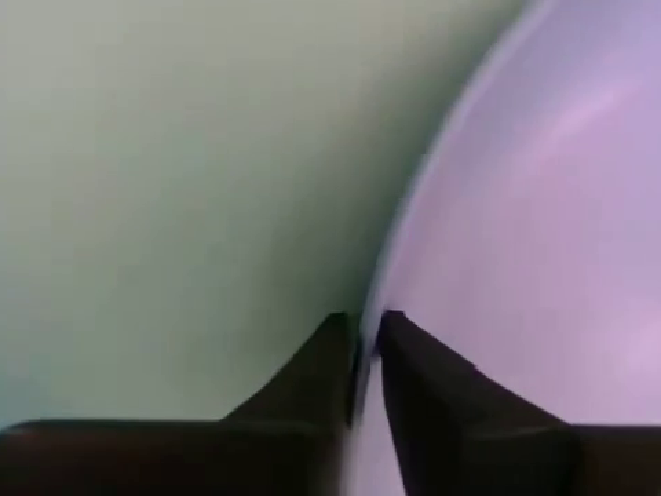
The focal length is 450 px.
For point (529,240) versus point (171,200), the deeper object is point (529,240).
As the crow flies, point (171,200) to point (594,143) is one hundred six millimetres.
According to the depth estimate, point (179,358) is one hundred four millimetres from the camera.
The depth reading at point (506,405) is sixty-three millimetres.
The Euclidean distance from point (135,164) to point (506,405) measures eighty-three millimetres.
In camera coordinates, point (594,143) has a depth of one hundred sixteen millimetres.
